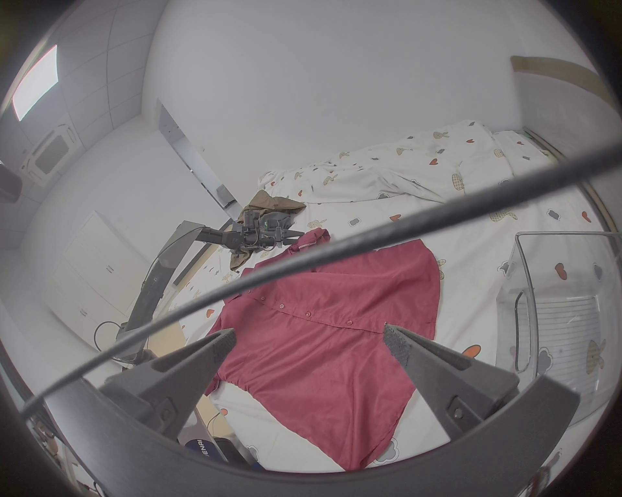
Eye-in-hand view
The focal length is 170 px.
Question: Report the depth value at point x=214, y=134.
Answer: 154.9 cm

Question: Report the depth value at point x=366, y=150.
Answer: 90.9 cm

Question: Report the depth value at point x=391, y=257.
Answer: 37.9 cm

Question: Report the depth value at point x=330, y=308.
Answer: 37.0 cm

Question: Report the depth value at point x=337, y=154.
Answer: 106.0 cm

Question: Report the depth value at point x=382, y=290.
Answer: 31.6 cm

